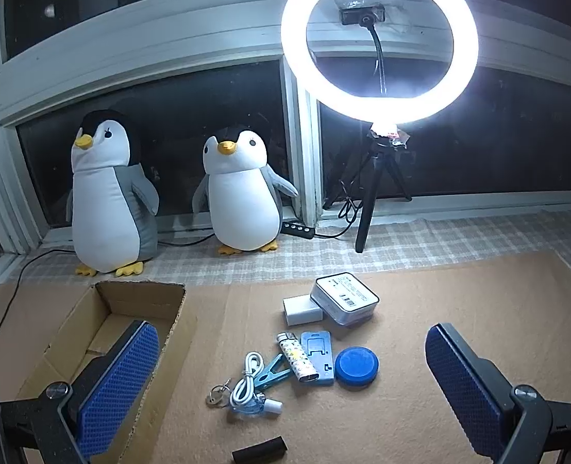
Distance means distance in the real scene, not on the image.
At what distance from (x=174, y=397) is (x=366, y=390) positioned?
0.22 metres

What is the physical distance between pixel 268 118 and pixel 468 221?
0.45 meters

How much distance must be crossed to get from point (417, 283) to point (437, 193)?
0.28 metres

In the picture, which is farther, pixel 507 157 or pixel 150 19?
pixel 507 157

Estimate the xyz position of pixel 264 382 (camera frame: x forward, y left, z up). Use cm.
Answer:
(32.0, 2.4, -16.4)

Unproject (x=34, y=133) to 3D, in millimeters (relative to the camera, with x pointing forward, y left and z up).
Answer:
(543, 586, 228)

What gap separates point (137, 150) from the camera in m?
0.52

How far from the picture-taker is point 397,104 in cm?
41.1

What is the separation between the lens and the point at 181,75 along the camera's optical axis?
506 mm

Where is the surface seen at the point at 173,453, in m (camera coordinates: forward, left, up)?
(0.255, 0.116, -0.227)

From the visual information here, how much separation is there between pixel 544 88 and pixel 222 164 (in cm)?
71.2

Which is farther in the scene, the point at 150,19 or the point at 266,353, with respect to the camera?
the point at 150,19

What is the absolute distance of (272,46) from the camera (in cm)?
43.8

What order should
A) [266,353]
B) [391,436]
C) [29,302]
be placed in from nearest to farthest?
[391,436], [266,353], [29,302]

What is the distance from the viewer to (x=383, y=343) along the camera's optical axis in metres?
0.36

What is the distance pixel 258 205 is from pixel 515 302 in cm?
43.4

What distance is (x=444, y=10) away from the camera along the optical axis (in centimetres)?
28.3

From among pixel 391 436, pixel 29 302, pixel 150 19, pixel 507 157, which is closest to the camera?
pixel 391 436

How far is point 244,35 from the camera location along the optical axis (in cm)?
41.9

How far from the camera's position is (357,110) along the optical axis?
1.428 feet

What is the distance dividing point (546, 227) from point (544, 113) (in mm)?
262

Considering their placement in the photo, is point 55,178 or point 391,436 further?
point 55,178

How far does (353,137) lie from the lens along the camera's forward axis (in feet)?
1.79
